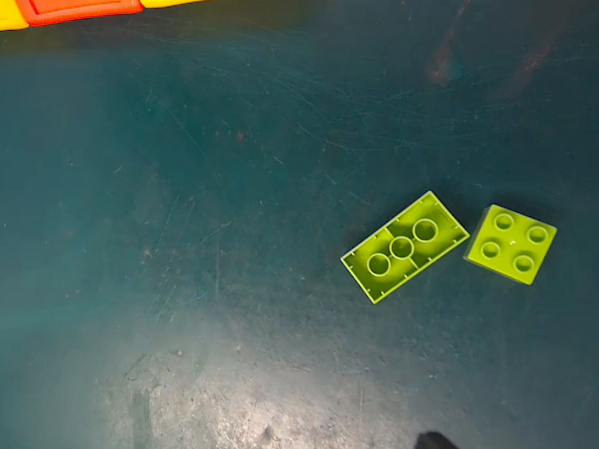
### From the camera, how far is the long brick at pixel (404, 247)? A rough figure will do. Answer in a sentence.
Its depth is about 29 centimetres.

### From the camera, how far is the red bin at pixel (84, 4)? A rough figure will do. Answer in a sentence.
Its depth is about 32 centimetres.

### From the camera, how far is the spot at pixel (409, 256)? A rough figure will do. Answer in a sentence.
Its depth is about 29 centimetres.

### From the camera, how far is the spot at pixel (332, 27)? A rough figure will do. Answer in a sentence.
Its depth is about 33 centimetres.

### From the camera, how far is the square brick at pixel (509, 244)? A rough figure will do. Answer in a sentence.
Its depth is about 28 centimetres.

